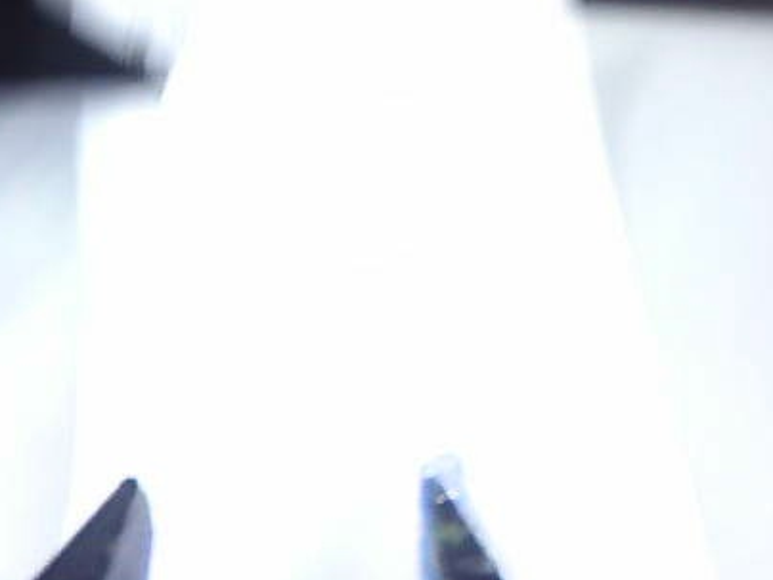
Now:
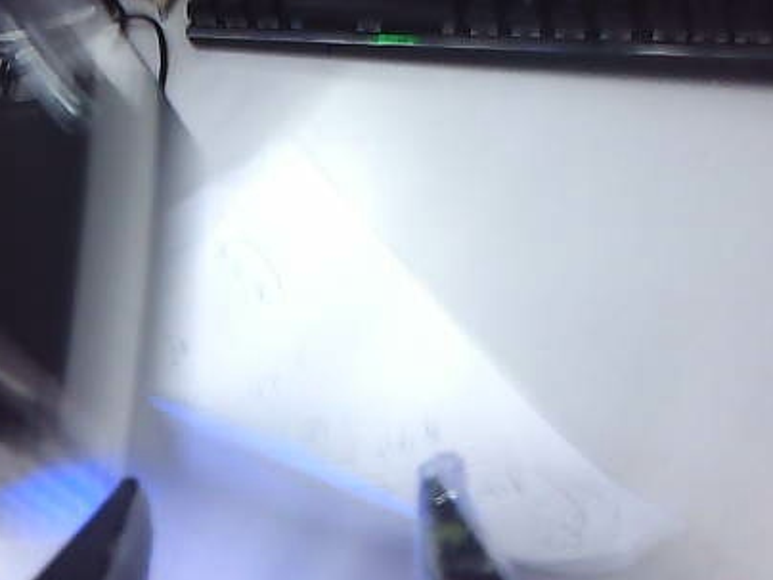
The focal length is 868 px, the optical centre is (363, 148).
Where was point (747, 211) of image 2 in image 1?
[721, 139]
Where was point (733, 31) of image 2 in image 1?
out of view
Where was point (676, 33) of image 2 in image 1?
out of view
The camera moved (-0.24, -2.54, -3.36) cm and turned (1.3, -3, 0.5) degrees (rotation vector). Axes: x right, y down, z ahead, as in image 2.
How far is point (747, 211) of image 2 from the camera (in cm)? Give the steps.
Match in image 1: (721, 139)
Lens distortion: small
With the camera's turn undone = (721, 139) rotated by (-1.3, 3, -0.5) degrees = (775, 155)
Disparity in y = 155 - 211 = -56 px
Pixels from centre = 155 - 148 = 7 px
Depth = (focal length · move down - pixels from centre · move ahead) / disparity = (868 · (-2.54) - 7 · (-3.36)) / (-56) = (-2204.72 - (-23.52)) / (-56) = -2181.2 / (-56) = 38.9 cm
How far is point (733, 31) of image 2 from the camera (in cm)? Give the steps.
Match in image 1: out of view, so can't triangulate
Depth by eye ≈ 42.4 cm
